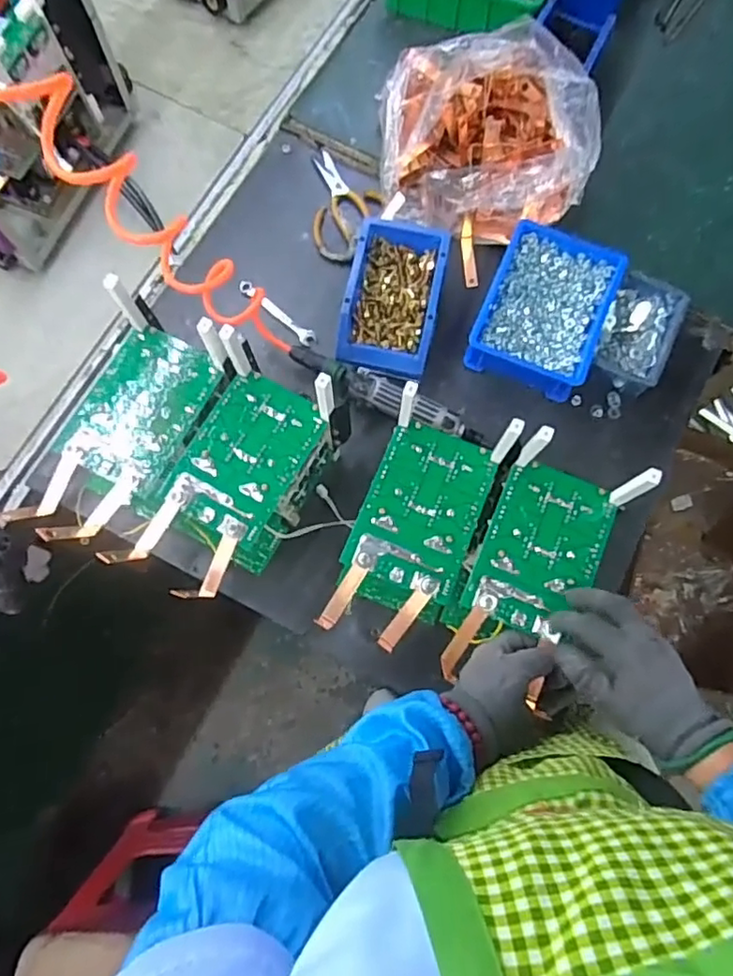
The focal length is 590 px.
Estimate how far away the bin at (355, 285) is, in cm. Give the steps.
Endpoints: (410, 222), (376, 372)
Physical span ≈ 19.4 cm
Apparent span = sqrt((410 - 376)^2 + (372 - 222)^2) = 154 px
Depth = focal length * physical span / apparent span = 590 * 19.4 / 154 = 74.3 cm
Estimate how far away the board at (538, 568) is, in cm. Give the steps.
Endpoints: (444, 676), (661, 471)
Physical span ≈ 27.3 cm
Apparent span = sqrt((661 - 444)^2 + (676 - 471)^2) = 299 px
Depth = focal length * physical span / apparent span = 590 * 27.3 / 299 = 53.9 cm
